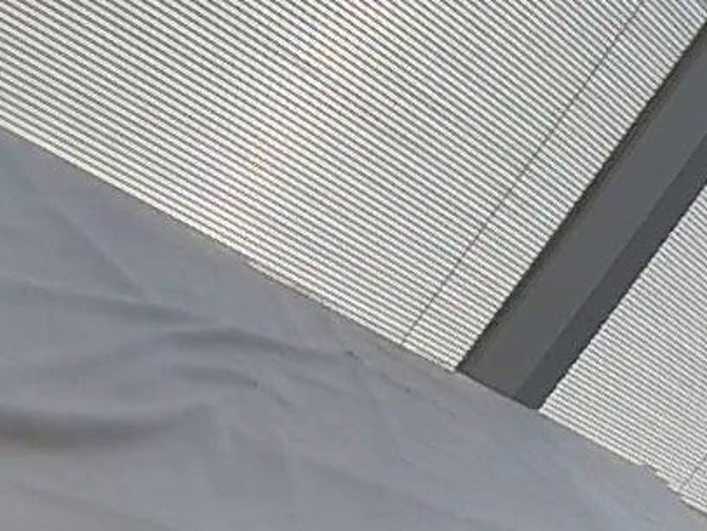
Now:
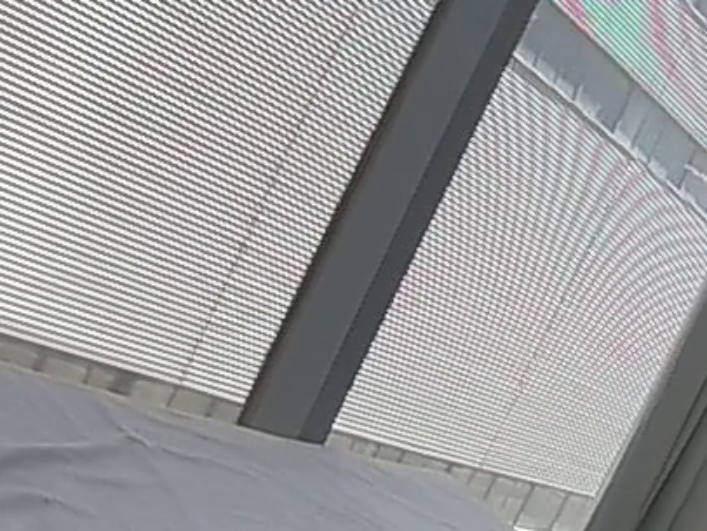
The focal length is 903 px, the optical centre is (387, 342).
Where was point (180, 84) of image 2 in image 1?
[450, 42]
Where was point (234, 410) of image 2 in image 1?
[445, 370]
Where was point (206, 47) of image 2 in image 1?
[481, 10]
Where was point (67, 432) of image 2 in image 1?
[278, 353]
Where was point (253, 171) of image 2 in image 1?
[508, 144]
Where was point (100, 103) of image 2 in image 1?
[368, 46]
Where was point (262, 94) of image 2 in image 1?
[529, 68]
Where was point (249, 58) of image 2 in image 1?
[523, 28]
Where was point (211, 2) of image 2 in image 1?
out of view
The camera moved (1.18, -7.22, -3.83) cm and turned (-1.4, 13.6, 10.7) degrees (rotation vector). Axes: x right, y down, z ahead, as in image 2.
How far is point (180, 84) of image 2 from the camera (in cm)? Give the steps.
Same point in image 1: (450, 42)
Lens distortion: too large to triangulate
Depth: about 130.9 cm
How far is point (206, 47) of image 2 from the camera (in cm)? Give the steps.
Same point in image 1: (481, 10)
Lens distortion: too large to triangulate
Depth: about 131.4 cm
